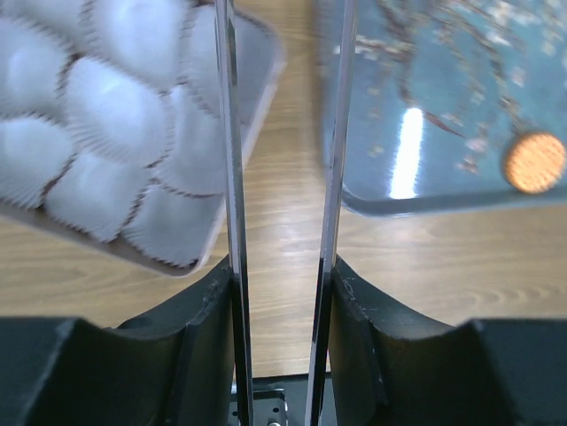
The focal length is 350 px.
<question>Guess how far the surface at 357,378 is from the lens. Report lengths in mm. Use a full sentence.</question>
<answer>Seen from the camera, the surface at 357,378 lies at a depth of 79 mm.</answer>
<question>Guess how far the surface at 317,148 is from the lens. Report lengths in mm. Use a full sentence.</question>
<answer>Seen from the camera, the surface at 317,148 lies at a depth of 287 mm.</answer>
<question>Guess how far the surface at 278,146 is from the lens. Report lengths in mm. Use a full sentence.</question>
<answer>Seen from the camera, the surface at 278,146 lies at a depth of 286 mm.</answer>
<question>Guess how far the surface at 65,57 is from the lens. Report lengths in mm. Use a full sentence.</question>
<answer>Seen from the camera, the surface at 65,57 lies at a depth of 234 mm.</answer>
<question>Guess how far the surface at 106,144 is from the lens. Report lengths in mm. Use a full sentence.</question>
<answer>Seen from the camera, the surface at 106,144 lies at a depth of 254 mm.</answer>
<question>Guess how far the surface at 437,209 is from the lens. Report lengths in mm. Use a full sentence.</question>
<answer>Seen from the camera, the surface at 437,209 lies at a depth of 291 mm.</answer>
